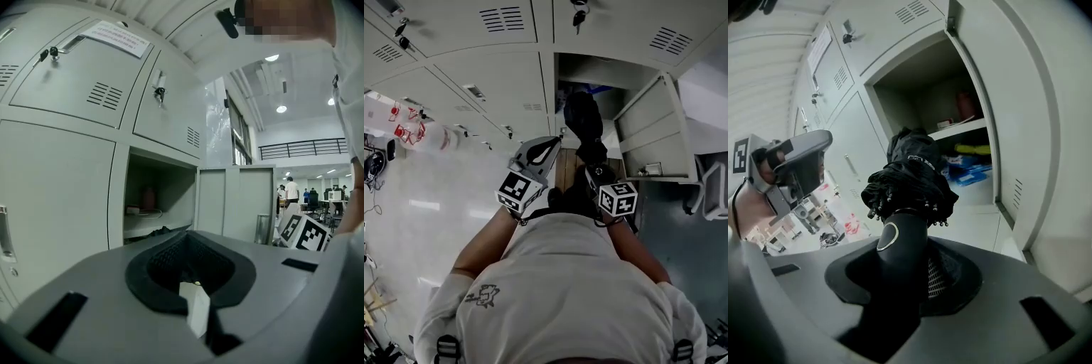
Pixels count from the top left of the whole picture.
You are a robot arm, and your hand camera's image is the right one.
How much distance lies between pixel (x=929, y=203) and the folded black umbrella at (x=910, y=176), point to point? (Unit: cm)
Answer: 3.1 cm
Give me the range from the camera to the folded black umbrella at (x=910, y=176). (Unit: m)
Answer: 0.100 m
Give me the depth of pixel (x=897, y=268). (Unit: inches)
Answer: 2.5 in
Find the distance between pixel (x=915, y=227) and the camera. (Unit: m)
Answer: 0.086 m
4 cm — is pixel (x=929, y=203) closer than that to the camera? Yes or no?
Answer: No
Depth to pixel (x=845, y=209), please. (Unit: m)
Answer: 1.583 m
